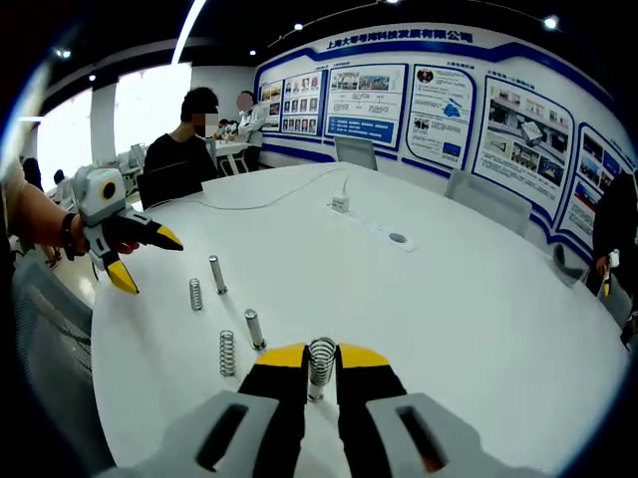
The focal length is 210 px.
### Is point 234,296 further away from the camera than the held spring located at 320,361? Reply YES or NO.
YES

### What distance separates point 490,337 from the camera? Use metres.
0.214 m

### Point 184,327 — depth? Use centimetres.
20.2 cm

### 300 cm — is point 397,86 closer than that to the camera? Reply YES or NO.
YES

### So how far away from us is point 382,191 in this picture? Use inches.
28.7 in

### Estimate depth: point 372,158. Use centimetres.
167.6 cm

